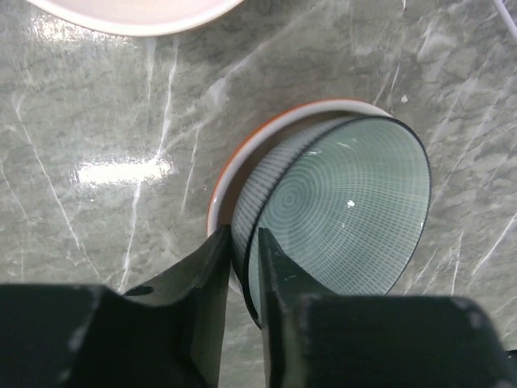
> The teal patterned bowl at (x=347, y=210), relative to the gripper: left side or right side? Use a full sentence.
To bring the tool in line with the teal patterned bowl at (x=347, y=210), nudge it right.
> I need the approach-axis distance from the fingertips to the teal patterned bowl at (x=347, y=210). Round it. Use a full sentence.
Along where the gripper points, the separation between its tips and the teal patterned bowl at (x=347, y=210) is 3 centimeters.
